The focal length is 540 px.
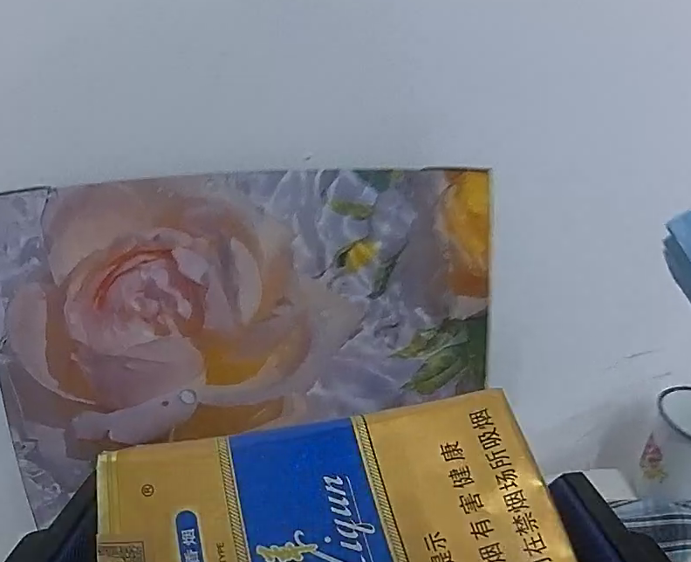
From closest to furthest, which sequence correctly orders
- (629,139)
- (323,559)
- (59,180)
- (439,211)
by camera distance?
(323,559) → (59,180) → (439,211) → (629,139)

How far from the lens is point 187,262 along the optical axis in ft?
0.892

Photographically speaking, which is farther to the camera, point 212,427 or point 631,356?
point 631,356

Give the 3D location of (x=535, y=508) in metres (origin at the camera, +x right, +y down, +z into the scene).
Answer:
(0.037, 0.043, 0.091)

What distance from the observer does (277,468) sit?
0.093m

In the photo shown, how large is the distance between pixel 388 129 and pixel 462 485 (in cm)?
25.6

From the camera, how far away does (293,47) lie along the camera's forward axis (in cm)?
27.9

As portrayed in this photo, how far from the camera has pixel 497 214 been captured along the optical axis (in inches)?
14.42

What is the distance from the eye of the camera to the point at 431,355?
1.055ft

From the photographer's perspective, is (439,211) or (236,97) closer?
(236,97)

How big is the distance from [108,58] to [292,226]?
0.137 m

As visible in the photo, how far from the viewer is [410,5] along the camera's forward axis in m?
0.293

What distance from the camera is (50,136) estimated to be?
0.810 feet

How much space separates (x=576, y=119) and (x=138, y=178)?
306mm

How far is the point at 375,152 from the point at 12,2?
229 millimetres

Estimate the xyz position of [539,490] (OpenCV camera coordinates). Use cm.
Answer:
(3.8, 4.0, 9.4)

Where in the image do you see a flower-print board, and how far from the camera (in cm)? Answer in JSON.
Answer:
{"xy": [233, 304], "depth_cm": 28.2}

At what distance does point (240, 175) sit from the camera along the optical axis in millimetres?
274
